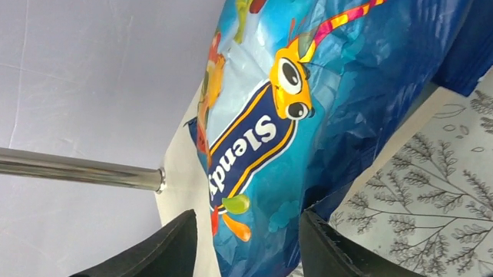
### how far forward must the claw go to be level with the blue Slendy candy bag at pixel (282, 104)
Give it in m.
0.033

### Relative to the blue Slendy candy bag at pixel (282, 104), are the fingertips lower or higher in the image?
lower

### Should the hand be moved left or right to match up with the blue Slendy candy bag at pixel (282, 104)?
right

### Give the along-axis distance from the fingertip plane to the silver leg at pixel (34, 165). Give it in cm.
12.4

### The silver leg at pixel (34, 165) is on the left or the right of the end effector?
left

